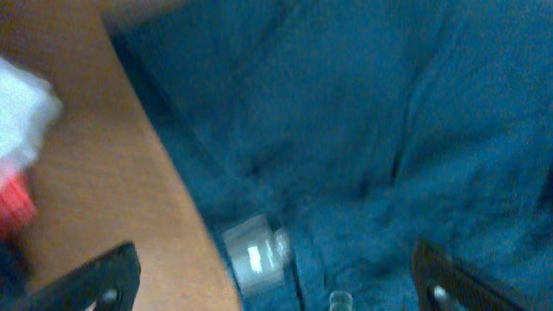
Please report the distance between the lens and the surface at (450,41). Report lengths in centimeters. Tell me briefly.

The surface at (450,41) has a depth from the camera of 25.6 centimeters.

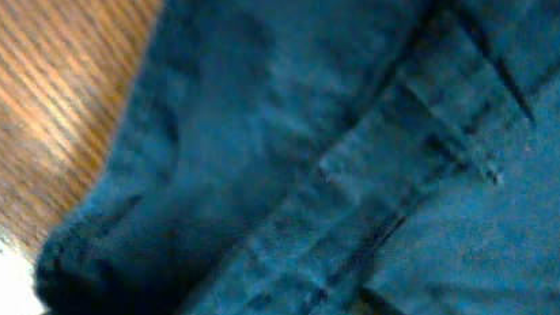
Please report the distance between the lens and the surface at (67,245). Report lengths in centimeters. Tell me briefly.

The surface at (67,245) has a depth from the camera of 8.0 centimeters.

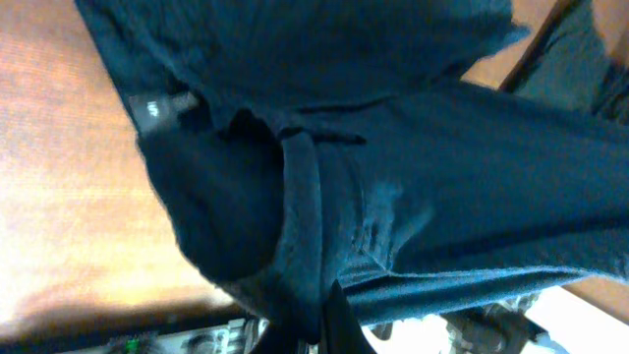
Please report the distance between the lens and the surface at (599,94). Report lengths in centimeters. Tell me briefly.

The surface at (599,94) has a depth from the camera of 65.3 centimeters.

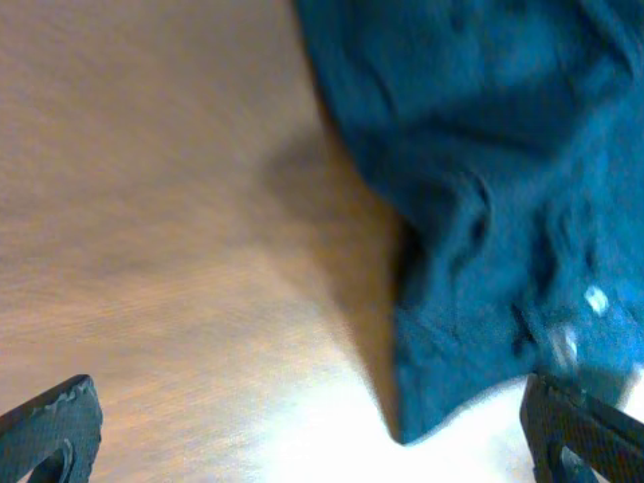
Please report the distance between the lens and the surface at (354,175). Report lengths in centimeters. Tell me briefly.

The surface at (354,175) has a depth from the camera of 29.9 centimeters.

